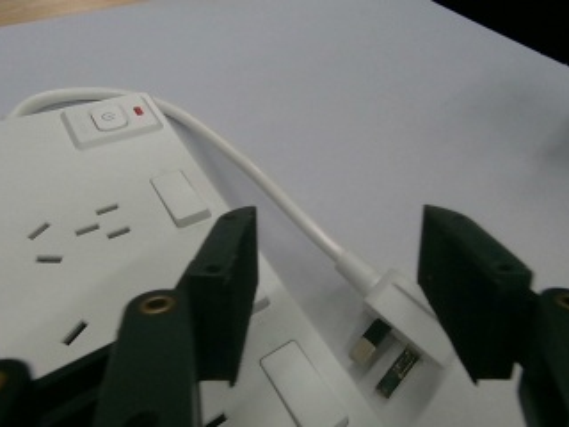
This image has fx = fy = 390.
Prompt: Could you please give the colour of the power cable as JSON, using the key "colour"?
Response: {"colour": "white"}

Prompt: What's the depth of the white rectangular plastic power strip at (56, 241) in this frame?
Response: 0.138 m

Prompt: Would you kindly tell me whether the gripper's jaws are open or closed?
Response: Open

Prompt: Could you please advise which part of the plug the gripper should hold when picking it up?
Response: Its plastic body, not the pins

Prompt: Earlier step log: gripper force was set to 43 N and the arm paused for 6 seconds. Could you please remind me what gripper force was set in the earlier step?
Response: The gripper force was set to 43 N.

